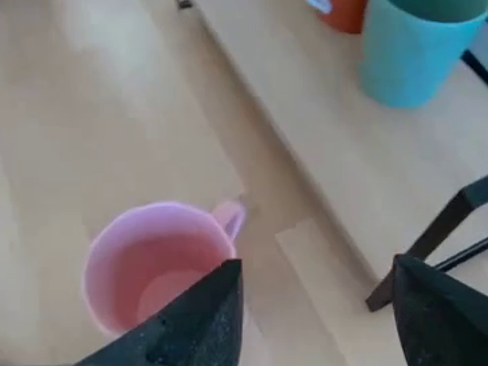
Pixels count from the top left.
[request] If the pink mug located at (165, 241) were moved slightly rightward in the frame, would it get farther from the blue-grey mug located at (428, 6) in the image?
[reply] no
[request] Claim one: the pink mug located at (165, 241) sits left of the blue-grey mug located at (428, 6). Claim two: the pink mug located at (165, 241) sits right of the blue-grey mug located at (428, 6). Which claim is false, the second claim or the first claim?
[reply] the second claim
